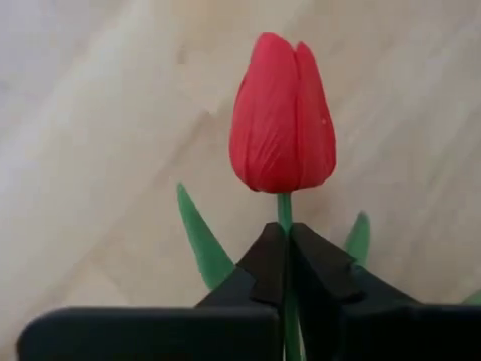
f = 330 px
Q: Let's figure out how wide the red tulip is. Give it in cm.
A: 3.0 centimeters.
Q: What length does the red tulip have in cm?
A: 4.6 centimeters.
